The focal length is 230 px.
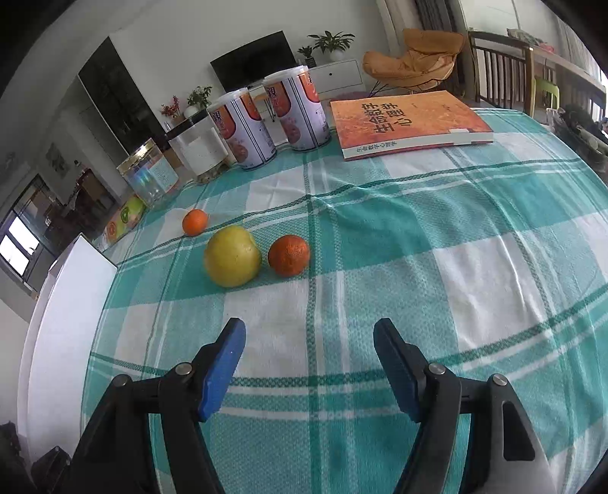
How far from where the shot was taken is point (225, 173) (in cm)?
35.9

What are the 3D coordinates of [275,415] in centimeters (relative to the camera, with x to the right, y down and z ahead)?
(-2.0, 9.7, 12.3)

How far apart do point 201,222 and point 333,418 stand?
25.2 centimetres

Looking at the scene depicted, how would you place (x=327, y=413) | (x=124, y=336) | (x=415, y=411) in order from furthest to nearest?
(x=124, y=336), (x=327, y=413), (x=415, y=411)

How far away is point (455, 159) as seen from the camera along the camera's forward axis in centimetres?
20.3

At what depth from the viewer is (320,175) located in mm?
255

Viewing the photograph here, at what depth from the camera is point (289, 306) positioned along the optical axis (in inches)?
6.61

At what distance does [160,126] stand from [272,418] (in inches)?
131.28

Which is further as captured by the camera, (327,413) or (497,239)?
(497,239)

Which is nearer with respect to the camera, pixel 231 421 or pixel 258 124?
pixel 231 421

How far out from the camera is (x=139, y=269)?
28.3cm

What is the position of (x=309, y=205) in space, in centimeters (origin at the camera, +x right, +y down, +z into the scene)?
(0.1, -5.6, 23.0)

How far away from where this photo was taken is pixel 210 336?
174mm

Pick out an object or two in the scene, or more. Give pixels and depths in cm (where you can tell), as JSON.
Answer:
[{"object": "orange book", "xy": [406, 121], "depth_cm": 23.5}, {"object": "dark orange", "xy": [288, 254], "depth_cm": 17.1}, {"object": "small tangerine", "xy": [195, 222], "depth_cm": 26.0}, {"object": "clear jar", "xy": [150, 176]}, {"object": "yellow-green apple", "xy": [233, 255], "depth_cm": 17.0}, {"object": "white box", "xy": [64, 304]}]

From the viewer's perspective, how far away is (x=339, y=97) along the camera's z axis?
195.3cm

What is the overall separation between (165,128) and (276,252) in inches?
126.09

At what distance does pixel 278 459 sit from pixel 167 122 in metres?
3.33

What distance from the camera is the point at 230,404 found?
0.443 ft
